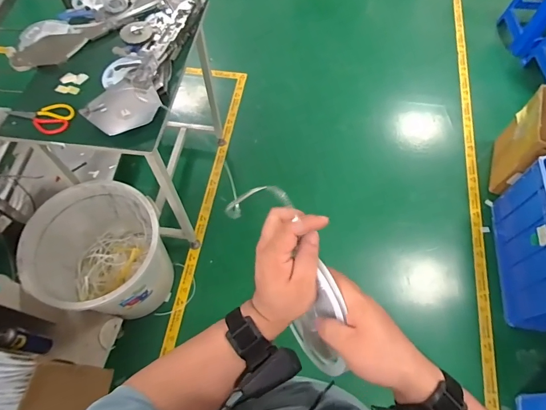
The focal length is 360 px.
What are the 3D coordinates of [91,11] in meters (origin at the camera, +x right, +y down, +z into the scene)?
(-0.618, -0.659, 1.238)

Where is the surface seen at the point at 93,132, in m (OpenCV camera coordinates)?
(-0.501, -0.203, 1.012)

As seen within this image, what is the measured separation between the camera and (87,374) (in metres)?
1.220

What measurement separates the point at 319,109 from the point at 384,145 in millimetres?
417

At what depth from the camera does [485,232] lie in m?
1.757

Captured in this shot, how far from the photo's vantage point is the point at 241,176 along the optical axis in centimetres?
193.0

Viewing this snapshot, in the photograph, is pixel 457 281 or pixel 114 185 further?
pixel 457 281

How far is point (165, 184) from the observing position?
48.24 inches

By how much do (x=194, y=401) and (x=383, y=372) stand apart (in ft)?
0.694

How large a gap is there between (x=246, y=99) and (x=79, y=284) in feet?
4.068

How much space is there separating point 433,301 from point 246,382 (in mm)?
1416

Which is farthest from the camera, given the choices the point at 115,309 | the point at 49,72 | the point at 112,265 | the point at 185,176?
the point at 185,176

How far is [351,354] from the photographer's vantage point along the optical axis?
1.177ft

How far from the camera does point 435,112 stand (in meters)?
2.163

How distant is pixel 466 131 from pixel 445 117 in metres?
0.169

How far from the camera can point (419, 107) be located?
2.160m

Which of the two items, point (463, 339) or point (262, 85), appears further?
point (262, 85)

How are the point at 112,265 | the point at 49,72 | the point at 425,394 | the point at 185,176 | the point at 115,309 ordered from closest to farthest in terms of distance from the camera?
1. the point at 425,394
2. the point at 49,72
3. the point at 115,309
4. the point at 112,265
5. the point at 185,176

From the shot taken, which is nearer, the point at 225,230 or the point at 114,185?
the point at 114,185

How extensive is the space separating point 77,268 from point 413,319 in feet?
4.745

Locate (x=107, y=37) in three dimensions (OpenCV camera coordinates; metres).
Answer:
(-0.545, -0.552, 1.197)

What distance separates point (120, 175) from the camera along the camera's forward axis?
1890 mm

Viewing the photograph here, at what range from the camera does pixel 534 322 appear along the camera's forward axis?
56.18 inches
